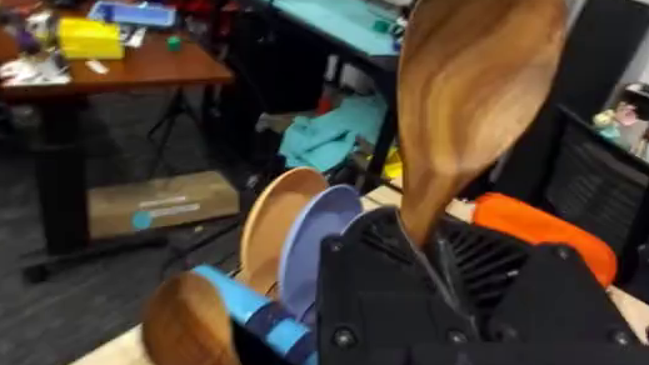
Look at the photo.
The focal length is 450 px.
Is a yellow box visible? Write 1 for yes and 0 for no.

1

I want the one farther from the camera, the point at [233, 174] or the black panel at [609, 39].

point at [233, 174]

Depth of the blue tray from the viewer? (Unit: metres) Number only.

1.77

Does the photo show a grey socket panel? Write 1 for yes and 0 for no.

0

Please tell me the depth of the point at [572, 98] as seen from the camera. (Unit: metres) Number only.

2.21

